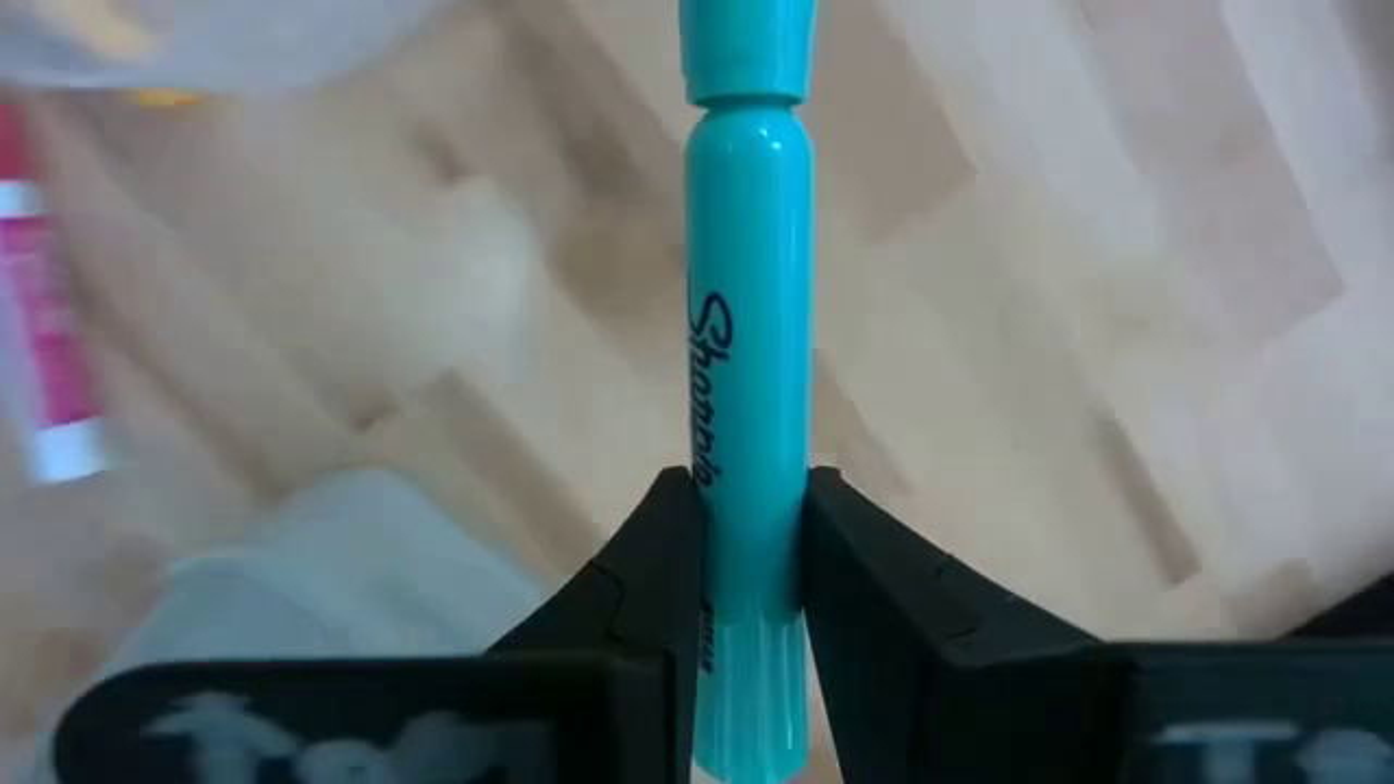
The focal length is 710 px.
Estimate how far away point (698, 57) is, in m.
0.086
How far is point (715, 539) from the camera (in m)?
0.094
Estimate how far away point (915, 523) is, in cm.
26.1
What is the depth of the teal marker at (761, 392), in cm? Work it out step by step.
Real size ≈ 1.6 cm
Edges: (691, 392), (811, 392)
Apparent size = 811 - 691 = 120 px
Distance from the camera = focal length × real size / apparent size = 710 × 1.6 / 120 = 9.5 cm
